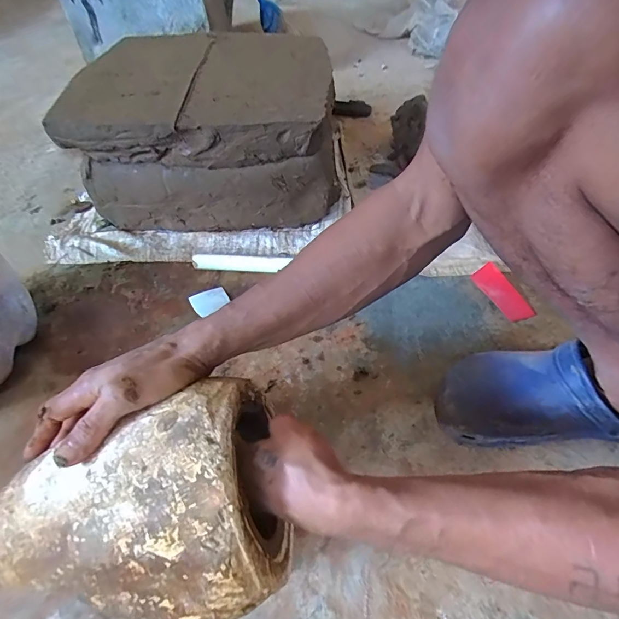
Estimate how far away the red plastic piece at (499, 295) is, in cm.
61.0
